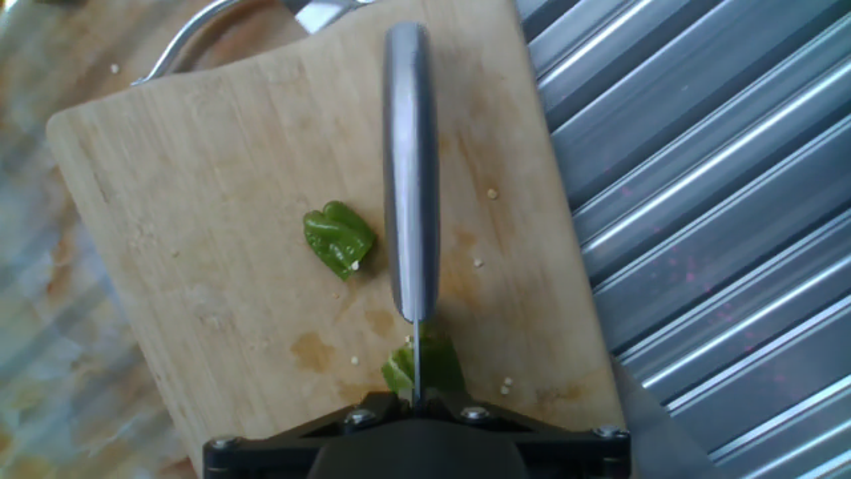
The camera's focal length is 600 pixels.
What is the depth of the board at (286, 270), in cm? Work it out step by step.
True size ≈ 23.3 cm
Endpoints: (127, 313), (564, 196)
Size in pixels = √((564 - 127)² + (313 - 196)²) = 452 px
Distance = focal length · true size / size in pixels = 600 · 23.3 / 452 = 30.9 cm
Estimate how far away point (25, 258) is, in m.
0.336
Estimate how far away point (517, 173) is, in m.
0.277
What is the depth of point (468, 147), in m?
0.276
